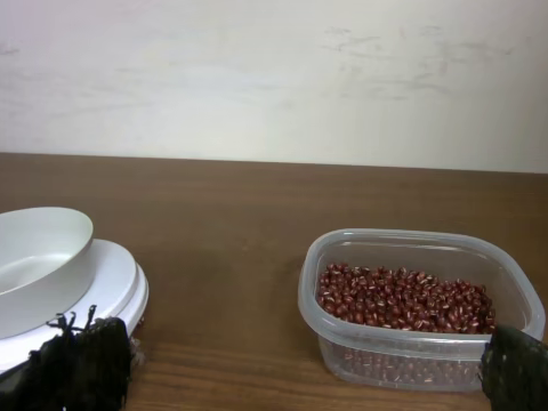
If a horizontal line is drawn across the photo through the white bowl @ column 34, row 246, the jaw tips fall below it.
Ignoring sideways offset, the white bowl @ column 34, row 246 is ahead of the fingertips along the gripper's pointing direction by 20.9 cm.
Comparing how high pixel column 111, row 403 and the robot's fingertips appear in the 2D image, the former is lower.
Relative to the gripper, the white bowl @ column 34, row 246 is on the left.
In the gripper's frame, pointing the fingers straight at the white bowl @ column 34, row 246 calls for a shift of 24.9 cm to the left and 9.8 cm down.
